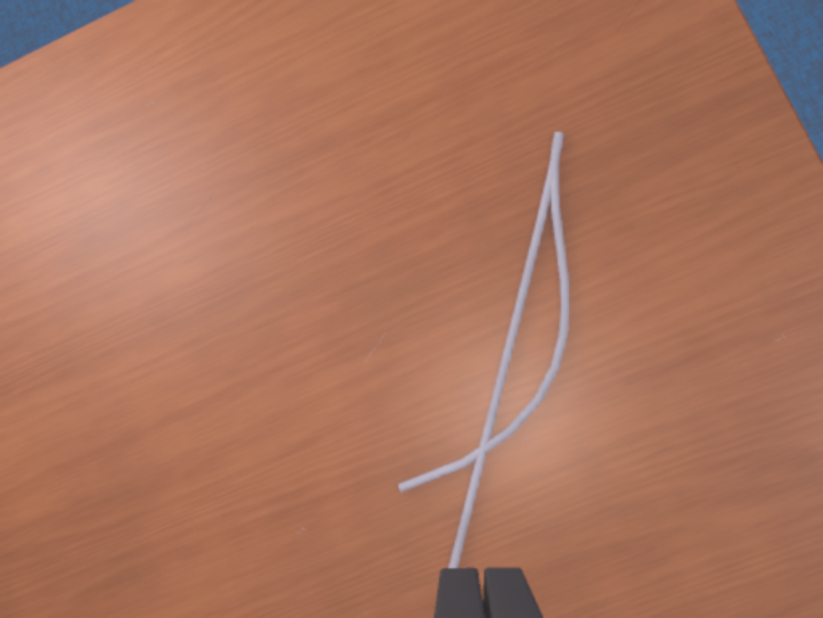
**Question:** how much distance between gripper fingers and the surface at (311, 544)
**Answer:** 11.2 inches

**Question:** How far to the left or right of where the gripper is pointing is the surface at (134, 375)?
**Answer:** left: 6.9 inches

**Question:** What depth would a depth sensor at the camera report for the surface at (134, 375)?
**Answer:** 17.1 inches

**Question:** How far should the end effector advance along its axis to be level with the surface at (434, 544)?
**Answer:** 8.9 inches

